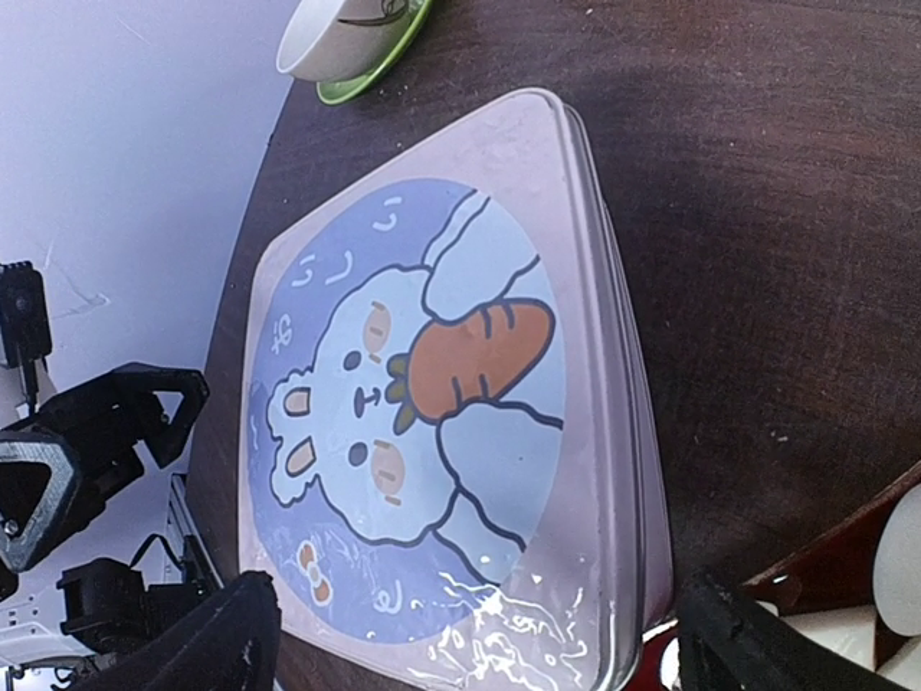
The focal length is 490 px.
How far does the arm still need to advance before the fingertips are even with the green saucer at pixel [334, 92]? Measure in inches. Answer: 12.8 inches
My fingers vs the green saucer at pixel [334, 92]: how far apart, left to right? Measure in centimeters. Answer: 10.7 centimeters to the left
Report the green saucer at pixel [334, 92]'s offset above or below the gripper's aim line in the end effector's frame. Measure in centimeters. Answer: 13.0 centimeters up
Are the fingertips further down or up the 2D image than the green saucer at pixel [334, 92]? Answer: down
